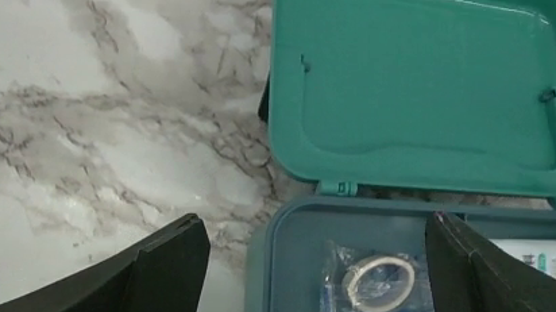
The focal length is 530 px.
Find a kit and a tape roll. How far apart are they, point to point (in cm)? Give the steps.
Kit: at (431, 76), depth ≈ 34.9 cm
Tape roll: at (385, 303), depth ≈ 27.5 cm
Difference in the image plane ≈ 13.4 cm
Depth difference = 34.9 − 27.5 = 7.4 cm
Total distance = √(difference in the image plane² + depth difference²) = √(13.4² + 7.4²) = 15.3 cm
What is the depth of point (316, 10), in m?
0.34
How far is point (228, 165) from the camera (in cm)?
38.1
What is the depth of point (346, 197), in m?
0.27
